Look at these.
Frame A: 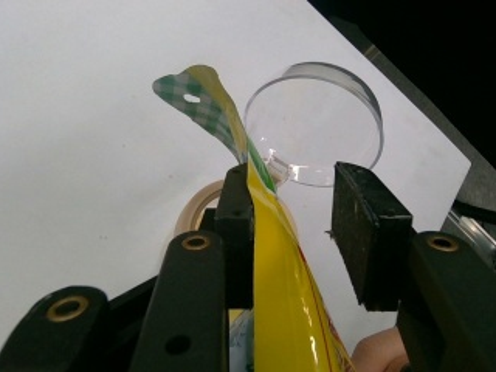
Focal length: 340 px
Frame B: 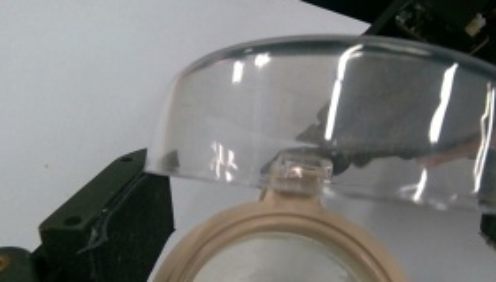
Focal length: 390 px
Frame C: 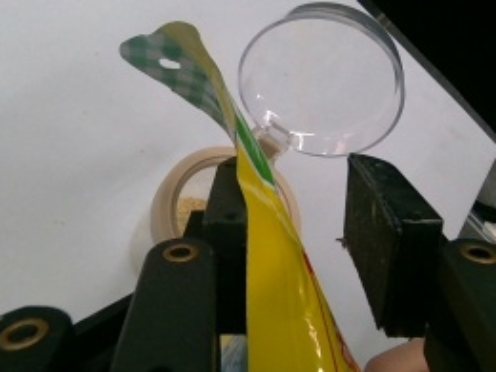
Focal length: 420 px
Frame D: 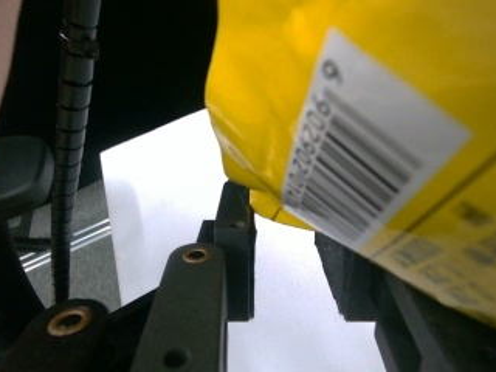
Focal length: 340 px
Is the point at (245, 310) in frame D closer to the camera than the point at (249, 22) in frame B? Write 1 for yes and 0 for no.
1

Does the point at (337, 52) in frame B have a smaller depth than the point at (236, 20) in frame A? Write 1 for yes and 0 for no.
1

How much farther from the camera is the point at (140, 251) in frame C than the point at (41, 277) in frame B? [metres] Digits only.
0.214

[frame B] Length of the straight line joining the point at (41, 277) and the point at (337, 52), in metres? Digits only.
0.064

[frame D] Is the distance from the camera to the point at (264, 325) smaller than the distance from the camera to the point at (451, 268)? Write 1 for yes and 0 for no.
0

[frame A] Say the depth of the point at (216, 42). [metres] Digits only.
0.372

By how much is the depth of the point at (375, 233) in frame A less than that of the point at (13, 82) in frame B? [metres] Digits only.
0.205

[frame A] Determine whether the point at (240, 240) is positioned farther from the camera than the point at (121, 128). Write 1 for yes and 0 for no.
0

